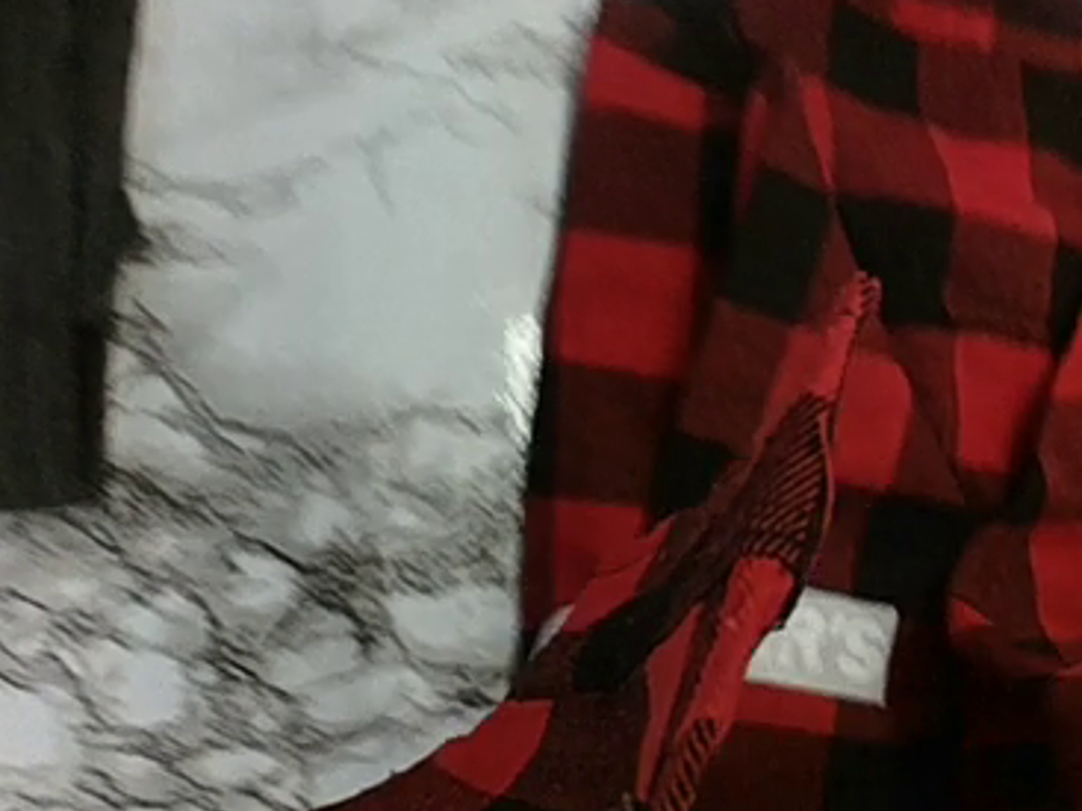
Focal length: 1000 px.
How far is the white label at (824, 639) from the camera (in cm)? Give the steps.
True span ≈ 2.7 cm
Edge pixels: (815, 689), (833, 596)
Span in the image = sqrt((833 - 815)^2 + (689 - 596)^2) = 95 px
Distance = focal length * true span / span in the image = 1000 * 2.7 / 95 = 28.4 cm
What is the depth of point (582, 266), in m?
0.278
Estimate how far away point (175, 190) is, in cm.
27.3
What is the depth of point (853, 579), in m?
0.271
